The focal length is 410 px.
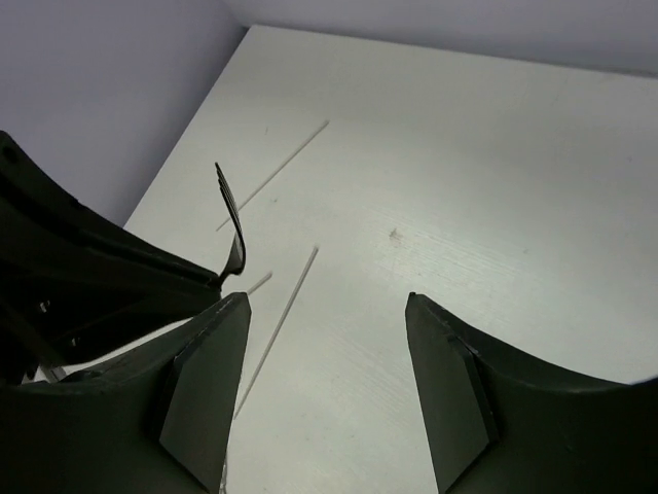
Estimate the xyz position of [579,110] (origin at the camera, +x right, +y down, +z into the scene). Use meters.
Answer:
(0.271, -0.144, 0.428)

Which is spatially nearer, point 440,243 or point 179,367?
point 179,367

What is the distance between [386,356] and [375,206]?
0.594 ft

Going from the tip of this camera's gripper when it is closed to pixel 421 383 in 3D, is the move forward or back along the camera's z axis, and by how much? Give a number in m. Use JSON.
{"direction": "back", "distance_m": 0.023}

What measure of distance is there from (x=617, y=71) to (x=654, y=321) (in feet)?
0.900

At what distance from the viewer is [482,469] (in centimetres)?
7.6

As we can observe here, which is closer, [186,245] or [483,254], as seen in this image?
[483,254]

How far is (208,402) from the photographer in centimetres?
10.2

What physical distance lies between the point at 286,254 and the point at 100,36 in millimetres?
461

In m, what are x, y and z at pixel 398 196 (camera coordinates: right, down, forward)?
(0.089, -0.060, 0.493)

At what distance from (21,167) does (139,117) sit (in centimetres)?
62.0

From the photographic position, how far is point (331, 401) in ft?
1.450

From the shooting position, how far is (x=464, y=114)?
1.607 feet

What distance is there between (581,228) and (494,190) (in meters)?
0.093

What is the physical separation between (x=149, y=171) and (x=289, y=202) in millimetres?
356

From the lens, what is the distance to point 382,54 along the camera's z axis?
1.918ft

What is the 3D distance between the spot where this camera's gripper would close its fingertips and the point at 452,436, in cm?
6.7

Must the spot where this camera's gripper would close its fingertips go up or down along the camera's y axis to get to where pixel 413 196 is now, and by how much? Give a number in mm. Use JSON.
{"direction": "up", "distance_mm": 79}

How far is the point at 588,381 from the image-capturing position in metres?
0.067

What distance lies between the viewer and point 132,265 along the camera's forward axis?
18.7cm

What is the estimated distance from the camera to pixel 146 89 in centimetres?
70.7

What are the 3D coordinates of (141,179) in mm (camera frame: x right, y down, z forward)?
(-347, -124, 761)

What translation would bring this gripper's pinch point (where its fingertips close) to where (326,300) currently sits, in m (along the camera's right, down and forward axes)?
(0.001, 0.045, 0.340)

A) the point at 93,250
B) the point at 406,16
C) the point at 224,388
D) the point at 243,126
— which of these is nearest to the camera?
the point at 224,388

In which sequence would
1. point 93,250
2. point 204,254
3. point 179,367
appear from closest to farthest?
point 179,367 → point 93,250 → point 204,254

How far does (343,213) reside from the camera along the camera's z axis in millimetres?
520
